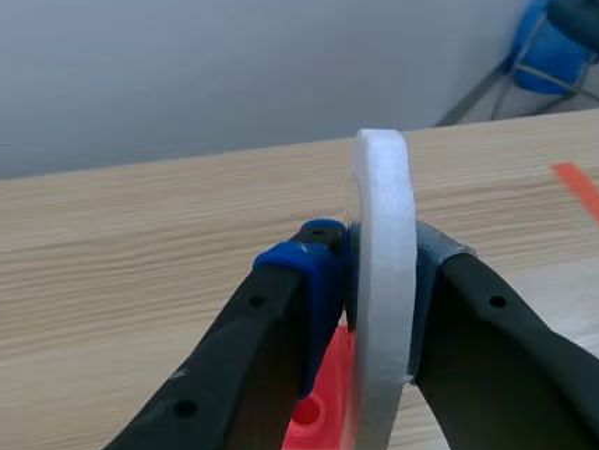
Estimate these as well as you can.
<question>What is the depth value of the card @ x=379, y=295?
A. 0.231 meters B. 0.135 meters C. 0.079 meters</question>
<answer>C</answer>
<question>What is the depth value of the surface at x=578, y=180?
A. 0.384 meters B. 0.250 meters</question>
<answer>A</answer>
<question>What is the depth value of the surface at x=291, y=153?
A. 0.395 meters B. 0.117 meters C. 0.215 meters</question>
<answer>A</answer>
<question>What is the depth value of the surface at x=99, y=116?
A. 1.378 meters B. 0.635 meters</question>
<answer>B</answer>
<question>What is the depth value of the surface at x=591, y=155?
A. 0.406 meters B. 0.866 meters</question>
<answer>A</answer>
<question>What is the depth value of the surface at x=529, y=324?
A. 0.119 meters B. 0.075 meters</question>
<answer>B</answer>
